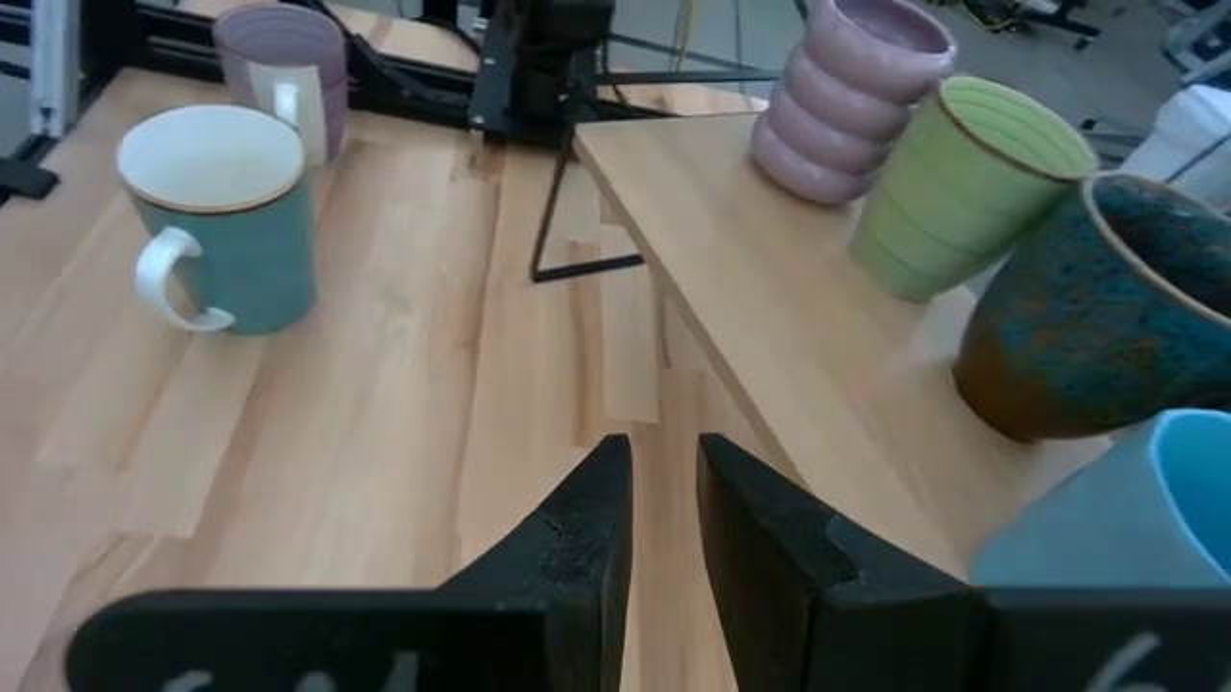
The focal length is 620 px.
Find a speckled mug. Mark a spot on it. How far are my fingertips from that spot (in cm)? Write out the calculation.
Where the fingertips would meet: pixel (670, 455), depth ≈ 10.9 cm
Speckled mug: pixel (1097, 343), depth ≈ 25.1 cm
Forward = object depth - fingertip depth = 25.1 - 10.9 = 14.2 cm
Right of the fingertips ≈ 18.8 cm
Down from the fingertips ≈ -2.1 cm
Total distance = √(forward² + right² + down²) = √(14.2² + 18.8² + (-2.1)²) = 23.7 cm
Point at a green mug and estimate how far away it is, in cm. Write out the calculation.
Position in the image: (212, 160)
Edge pixels: (203, 104), (237, 332)
Span in the image = √((237 - 203)² + (332 - 104)²) = 231 px
Actual span ≈ 13.9 cm
Distance = focal length × actual span / span in the image = 620 × 13.9 / 231 = 37.3 cm
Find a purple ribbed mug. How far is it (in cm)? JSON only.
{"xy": [279, 41], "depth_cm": 45.6}
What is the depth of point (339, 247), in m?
0.480
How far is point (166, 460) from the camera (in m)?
0.356
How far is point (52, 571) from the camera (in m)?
0.310
